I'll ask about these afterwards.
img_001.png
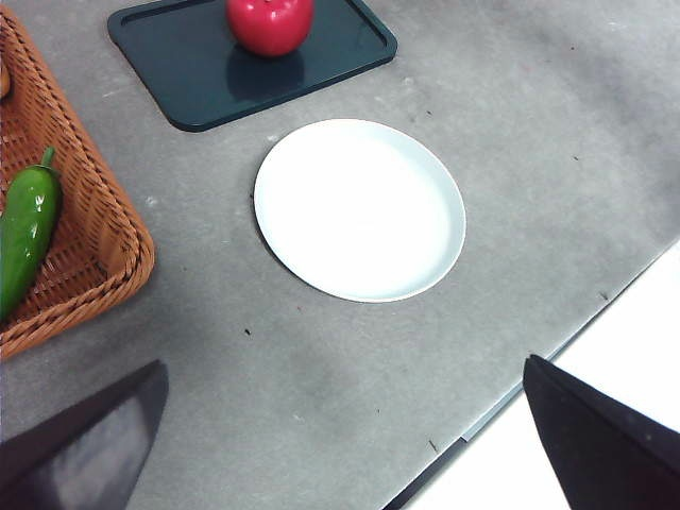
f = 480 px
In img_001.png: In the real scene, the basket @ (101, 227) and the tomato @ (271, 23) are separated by 249 mm, point to point.
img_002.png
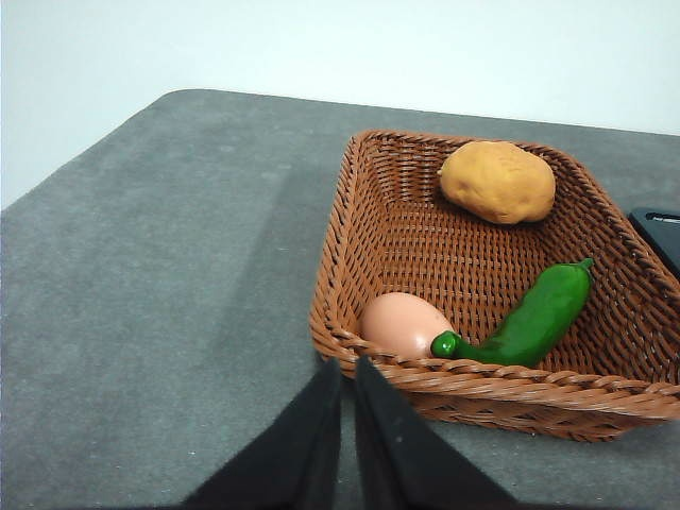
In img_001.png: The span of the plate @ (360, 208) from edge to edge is 186 mm.
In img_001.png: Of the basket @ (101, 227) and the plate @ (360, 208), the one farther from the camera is the plate.
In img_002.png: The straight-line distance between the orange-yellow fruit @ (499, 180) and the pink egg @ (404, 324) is 176 mm.
